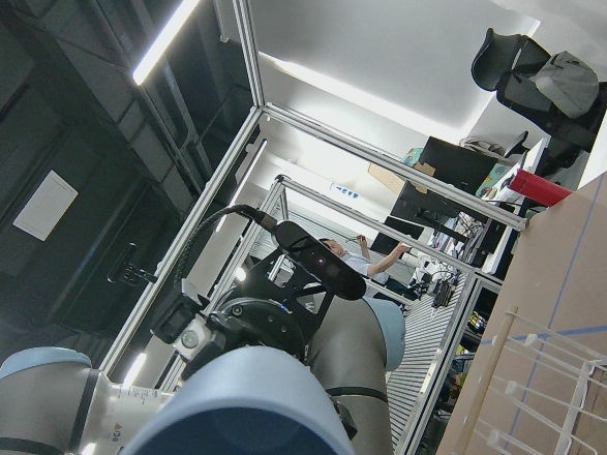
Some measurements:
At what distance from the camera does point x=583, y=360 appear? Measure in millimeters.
Point x=583, y=360 sits about 763 millimeters away.
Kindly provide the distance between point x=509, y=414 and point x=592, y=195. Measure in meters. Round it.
Roughly 0.52 meters in a straight line.
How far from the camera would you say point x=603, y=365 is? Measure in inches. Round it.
Maybe 29 inches.
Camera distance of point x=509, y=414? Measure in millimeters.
Its depth is about 974 millimeters.
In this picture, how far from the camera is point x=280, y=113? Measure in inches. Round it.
The depth is 58 inches.
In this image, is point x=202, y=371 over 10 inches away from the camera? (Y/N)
N.
